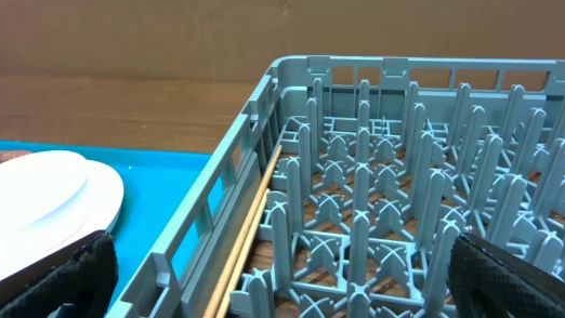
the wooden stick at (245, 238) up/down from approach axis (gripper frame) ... Down 14.1 cm.
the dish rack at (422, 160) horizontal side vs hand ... Right.
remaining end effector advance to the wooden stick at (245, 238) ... 15.6 cm.
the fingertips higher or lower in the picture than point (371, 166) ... Lower.
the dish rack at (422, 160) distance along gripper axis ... 19.1 cm.
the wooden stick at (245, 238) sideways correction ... Left 3.2 cm.
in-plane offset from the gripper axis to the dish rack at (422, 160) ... Right 12.1 cm / down 8.5 cm.
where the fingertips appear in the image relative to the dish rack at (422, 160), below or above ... Below.
